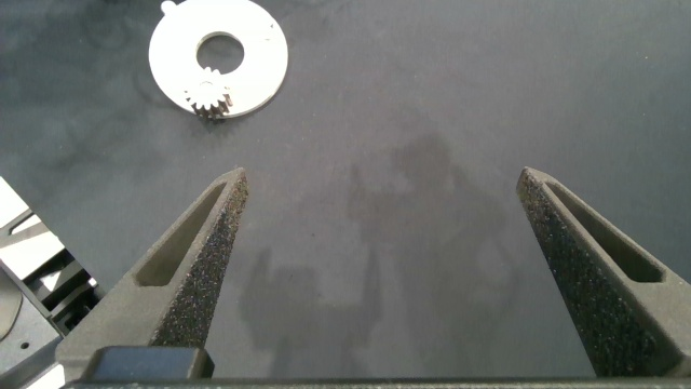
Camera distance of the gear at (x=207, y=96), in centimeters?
Approx. 33.7 cm
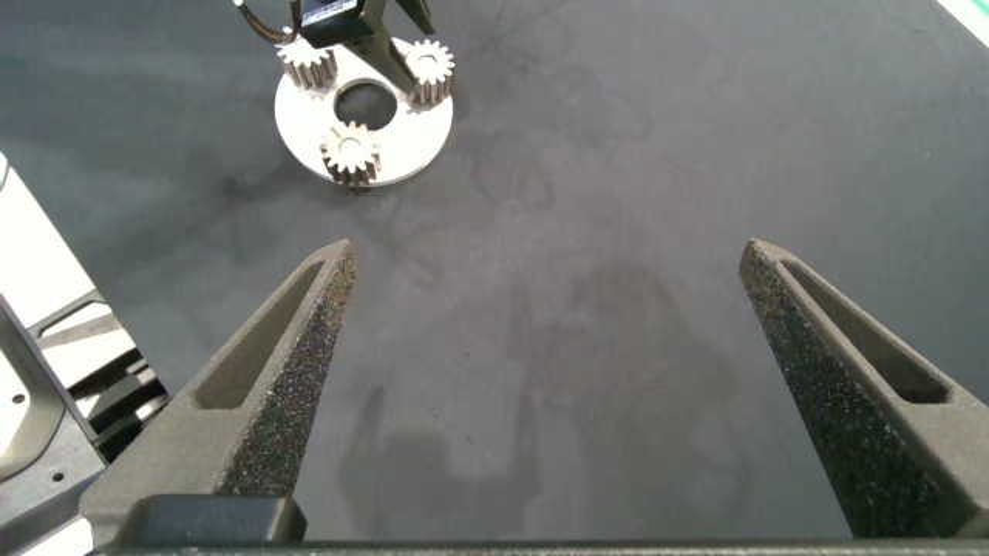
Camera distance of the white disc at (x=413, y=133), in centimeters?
Approx. 39.7 cm
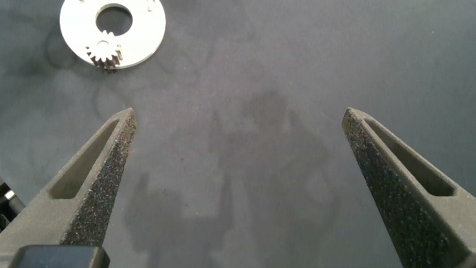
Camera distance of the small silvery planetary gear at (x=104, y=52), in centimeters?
Approx. 34.4 cm
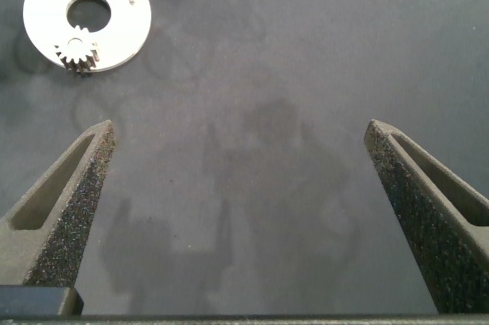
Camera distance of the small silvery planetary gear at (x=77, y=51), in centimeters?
Approx. 34.5 cm
